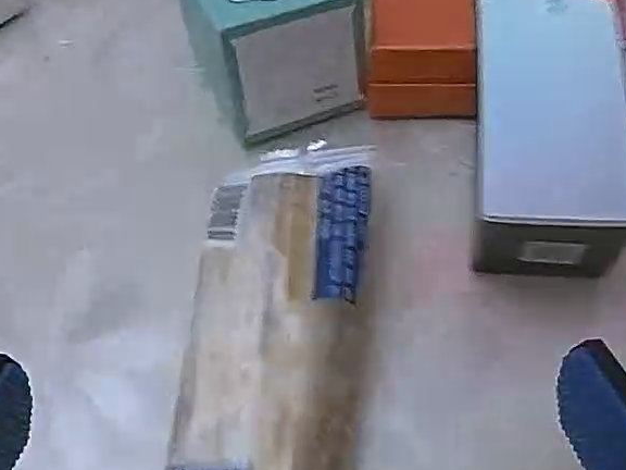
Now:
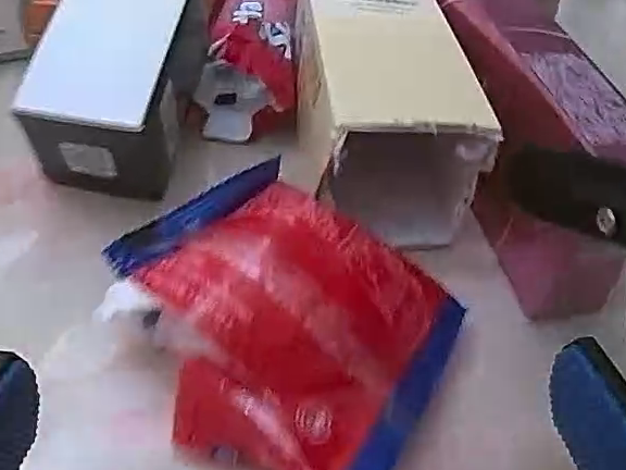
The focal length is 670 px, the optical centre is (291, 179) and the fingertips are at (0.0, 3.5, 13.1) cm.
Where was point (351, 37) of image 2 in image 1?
out of view
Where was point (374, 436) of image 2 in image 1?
out of view
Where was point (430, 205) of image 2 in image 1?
out of view
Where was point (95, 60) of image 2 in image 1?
[554, 143]
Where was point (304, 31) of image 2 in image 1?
out of view
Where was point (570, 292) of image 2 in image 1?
out of view
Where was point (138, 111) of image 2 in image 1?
out of view
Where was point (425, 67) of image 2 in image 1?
out of view
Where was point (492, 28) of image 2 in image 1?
out of view
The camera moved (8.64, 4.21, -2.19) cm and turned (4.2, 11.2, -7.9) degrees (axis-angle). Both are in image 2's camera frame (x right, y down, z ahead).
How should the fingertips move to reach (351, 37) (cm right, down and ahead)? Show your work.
Match in image 1: out of view, so can't triangulate
Estimated depth ≈ 19.4 cm
Right of the camera = (x − centre x) × depth / focal length = (351 − 291) × 19.4 / 670 = 1.7 cm
Down from the camera = (y − centre y) × depth / focal length = (37 − 179) × 19.4 / 670 = -4.1 cm
Offset = (right, down, depth) − fingertips = (1.7, -4.1, 19.4) − (0.0, 3.5, 13.1) = (1.7, -7.6, 6.3) cm
If I closed now, would that point be between the fingertips? no
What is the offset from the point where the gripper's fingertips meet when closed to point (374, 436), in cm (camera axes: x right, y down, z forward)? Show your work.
Match in image 1: out of view, so can't triangulate
Estimated depth ≈ 12.9 cm
Right of the camera ≈ 1.7 cm
Down from the camera ≈ 5.2 cm
Offset = (right, down, depth) − fingertips = (1.7, 5.2, 12.9) − (0.0, 3.5, 13.1) = (1.7, 1.7, -0.2) cm
If I closed now, would that point be between the fingertips? maybe
